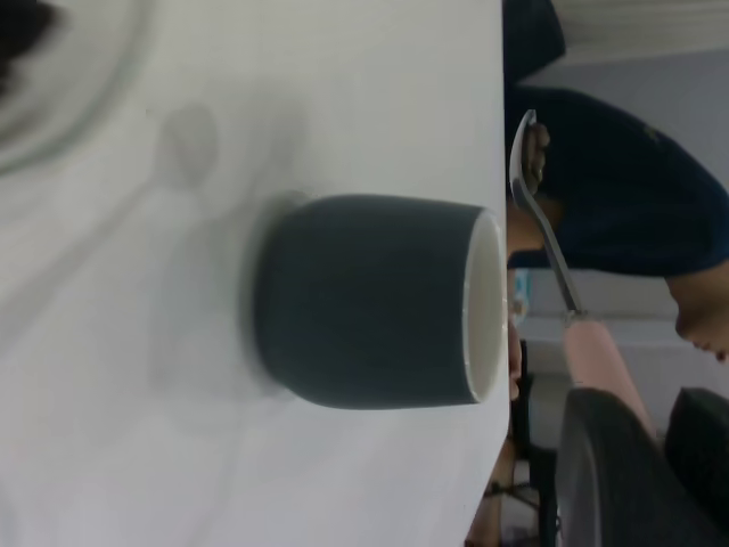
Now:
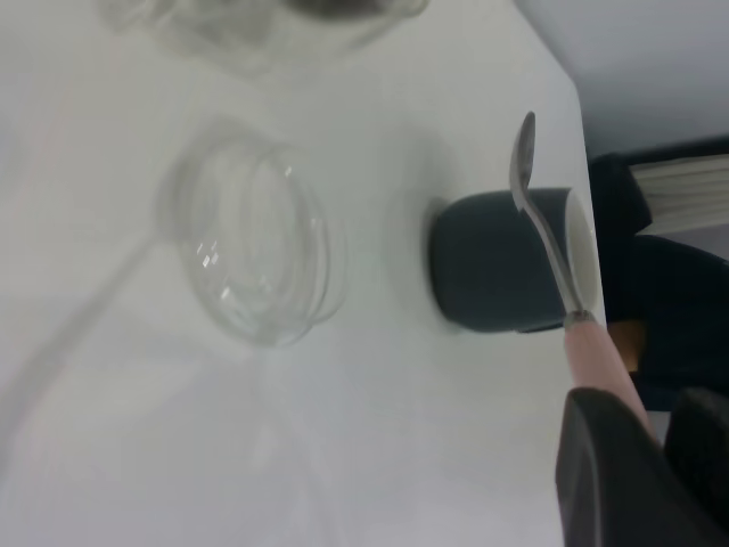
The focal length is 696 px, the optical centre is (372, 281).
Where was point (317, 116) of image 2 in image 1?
out of view
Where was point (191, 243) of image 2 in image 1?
out of view
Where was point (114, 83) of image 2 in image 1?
out of view
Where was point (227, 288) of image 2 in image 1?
out of view
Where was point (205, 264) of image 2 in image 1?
out of view
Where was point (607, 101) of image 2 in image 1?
out of view
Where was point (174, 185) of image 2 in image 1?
out of view
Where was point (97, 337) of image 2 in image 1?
out of view
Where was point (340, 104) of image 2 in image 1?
[26, 139]
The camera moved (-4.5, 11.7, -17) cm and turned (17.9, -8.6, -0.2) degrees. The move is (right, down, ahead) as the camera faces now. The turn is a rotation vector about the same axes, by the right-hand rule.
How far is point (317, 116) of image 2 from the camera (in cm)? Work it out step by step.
Match in image 1: out of view, so can't triangulate
Estimated depth ≈ 34.8 cm
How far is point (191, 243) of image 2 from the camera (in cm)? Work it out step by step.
Match in image 1: out of view, so can't triangulate
Estimated depth ≈ 25.7 cm
